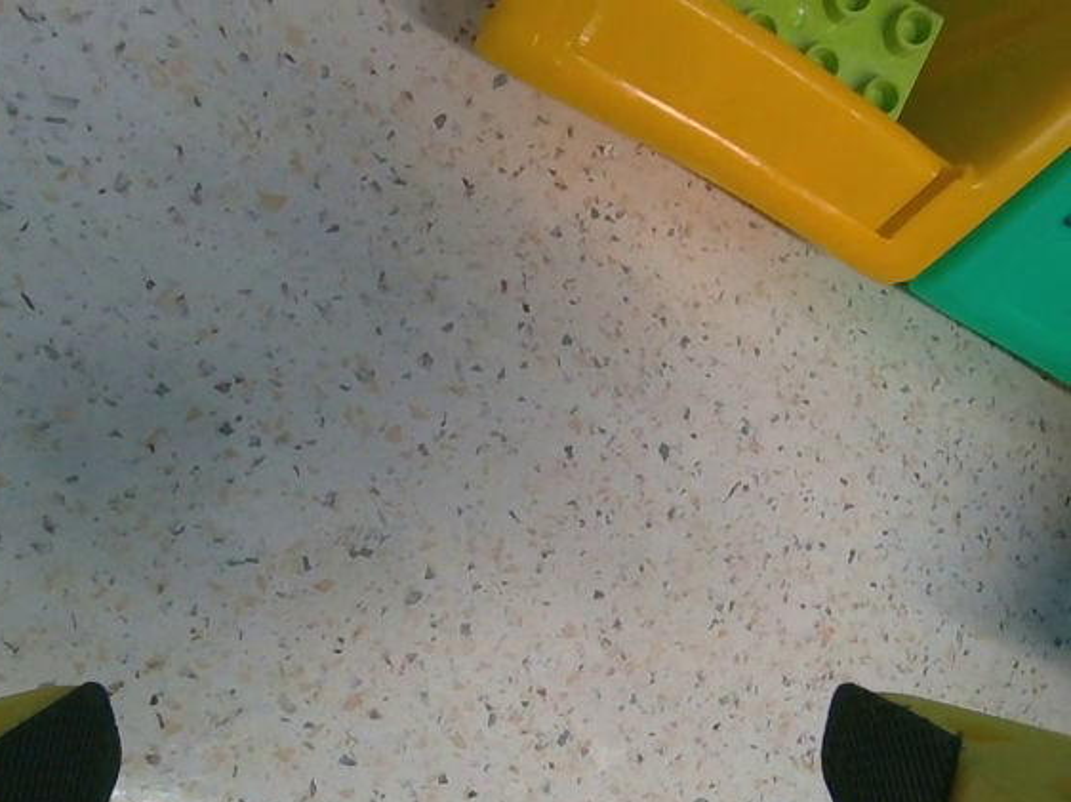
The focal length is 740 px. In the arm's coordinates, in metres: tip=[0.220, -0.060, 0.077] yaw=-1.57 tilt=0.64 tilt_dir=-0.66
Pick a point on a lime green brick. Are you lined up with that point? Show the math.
Lime green brick: at (873, 42)
Going straight down, the gripper lands at: (337, 623)
Offset right in the picture ≈ 0.110 m
Offset up in the picture ≈ 0.128 m
Picture right, in the arm's axes = (cos(yaw), sin(yaw)) = (cos(-1.57), sin(-1.57)) = (0.001, -1.000)
Picture up, in the arm's axes = (-sin(yaw), cos(yaw)) = (1.000, 0.001)
Move = offset right × picture right + offset up × picture up = 0.110 × (0.001, -1.000) + 0.128 × (1.000, 0.001) = (0.128, -0.110) m
New position = tip + move = (0.220, -0.060) + (0.128, -0.110) = (0.348, -0.170) m
Distance to move = √(0.128² + (-0.110)²) = 0.169 m
Lined up (within 0.02 m)? 0.169 ≥ 0.02, so no
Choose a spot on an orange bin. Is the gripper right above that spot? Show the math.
Orange bin: at (683, 75)
Going straight down, the gripper lands at: (337, 623)
Offset right in the picture ≈ 0.057 m
Offset up in the picture ≈ 0.109 m
Picture right, in the arm's axes = (cos(yaw), sin(yaw)) = (cos(-1.57), sin(-1.57)) = (0.001, -1.000)
Picture up, in the arm's axes = (-sin(yaw), cos(yaw)) = (1.000, 0.001)
Move = offset right × picture right + offset up × picture up = 0.057 × (0.001, -1.000) + 0.109 × (1.000, 0.001) = (0.109, -0.057) m
New position = tip + move = (0.220, -0.060) + (0.109, -0.057) = (0.329, -0.117) m
Distance to move = √(0.109² + (-0.057)²) = 0.123 m
Lined up (within 0.02 m)? 0.123 ≥ 0.02, so no
